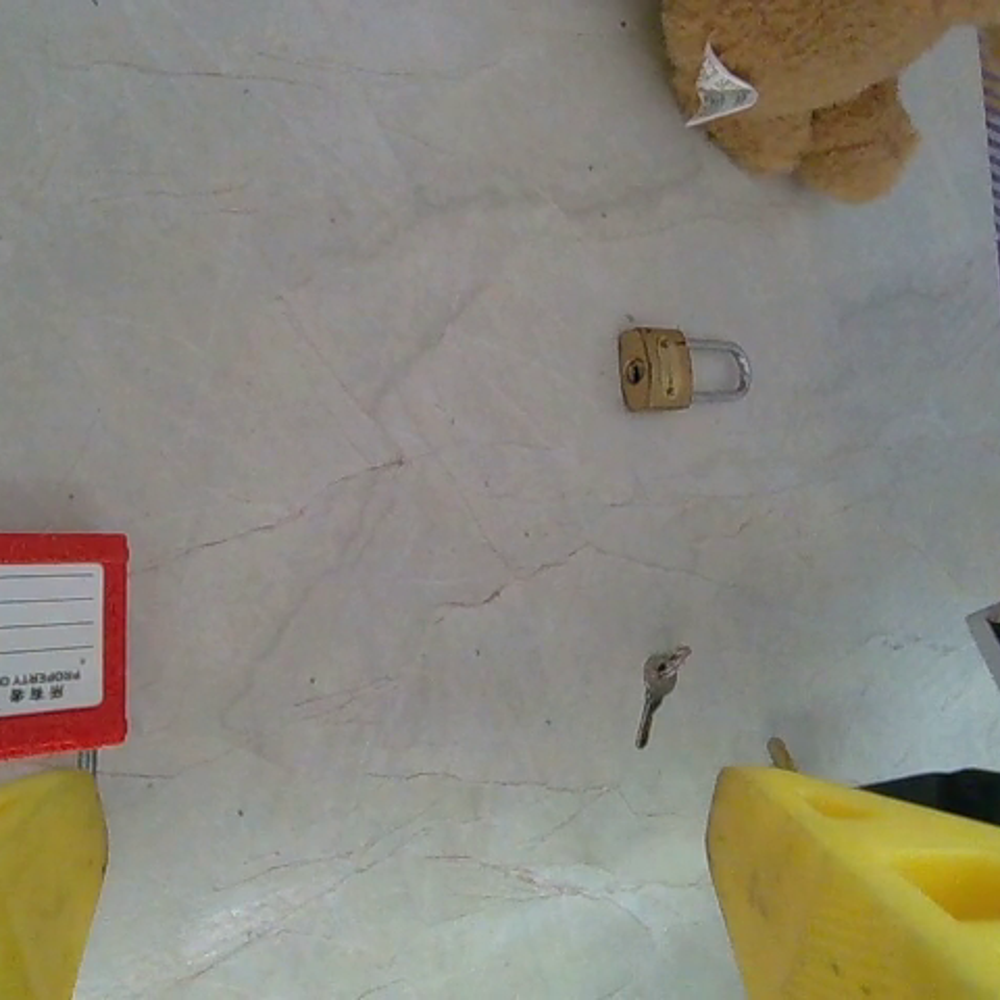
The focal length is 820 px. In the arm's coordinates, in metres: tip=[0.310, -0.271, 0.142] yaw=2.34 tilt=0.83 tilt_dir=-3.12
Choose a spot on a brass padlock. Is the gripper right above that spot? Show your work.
Brass padlock: at (653, 353)
Where the gripper would land: (119, 715)
Offset right in the picture ≈ 0.186 m
Offset up in the picture ≈ 0.112 m
Picture right, in the arm's axes = (cos(yaw), sin(yaw)) = (cos(2.34), sin(2.34)) = (-0.696, 0.718)
Picture up, in the arm's axes = (-sin(yaw), cos(yaw)) = (-0.718, -0.696)
Move = offset right · picture right + offset up · picture up = 0.186 · (-0.696, 0.718) + 0.112 · (-0.718, -0.696) = (-0.210, 0.056) m
Goal = tip + move = (0.310, -0.271) + (-0.210, 0.056) = (0.100, -0.215) m
Length of the move = √((-0.210)² + 0.056²) = 0.217 m
Lined up (within 0.02 m)? 0.217 ≥ 0.02, so no
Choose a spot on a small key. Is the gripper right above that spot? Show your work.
Small key: at (663, 667)
Where the gripper would land: (119, 715)
Offset right in the picture ≈ 0.204 m
Offset up in the picture ≈ -0.002 m
Picture right, in the arm's axes = (cos(yaw), sin(yaw)) = (cos(2.34), sin(2.34)) = (-0.696, 0.718)
Picture up, in the arm's axes = (-sin(yaw), cos(yaw)) = (-0.718, -0.696)
Move = offset right · picture right + offset up · picture up = 0.204 · (-0.696, 0.718) + (-0.002) · (-0.718, -0.696) = (-0.141, 0.148) m
Goal = tip + move = (0.310, -0.271) + (-0.141, 0.148) = (0.169, -0.123) m
Length of the move = √((-0.141)² + 0.148²) = 0.204 m
Lined up (within 0.02 m)? 0.204 ≥ 0.02, so no
